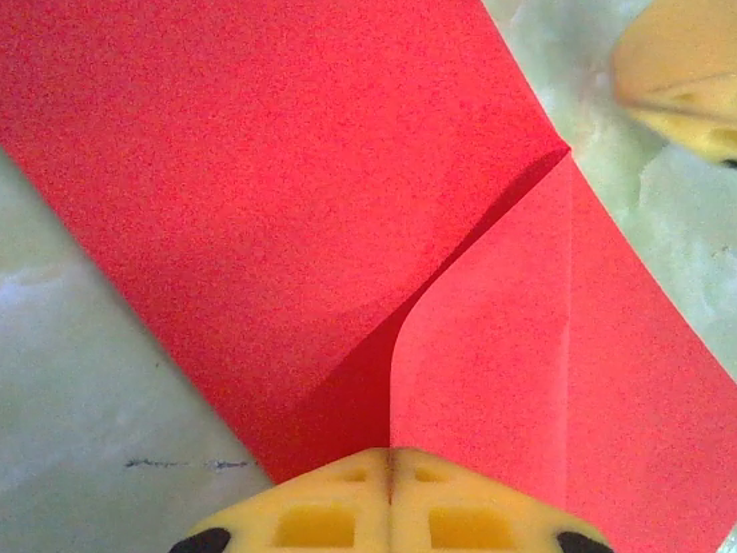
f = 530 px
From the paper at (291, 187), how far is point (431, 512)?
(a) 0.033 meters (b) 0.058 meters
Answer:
(b)
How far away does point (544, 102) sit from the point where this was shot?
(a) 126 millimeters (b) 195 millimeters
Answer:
(a)
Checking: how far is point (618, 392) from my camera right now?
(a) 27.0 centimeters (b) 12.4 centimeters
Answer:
(b)
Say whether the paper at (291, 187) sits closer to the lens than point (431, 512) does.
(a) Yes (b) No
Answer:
(b)
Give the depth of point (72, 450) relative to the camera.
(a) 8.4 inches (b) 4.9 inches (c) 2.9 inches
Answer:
(c)
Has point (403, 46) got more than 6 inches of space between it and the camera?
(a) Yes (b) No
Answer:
(b)
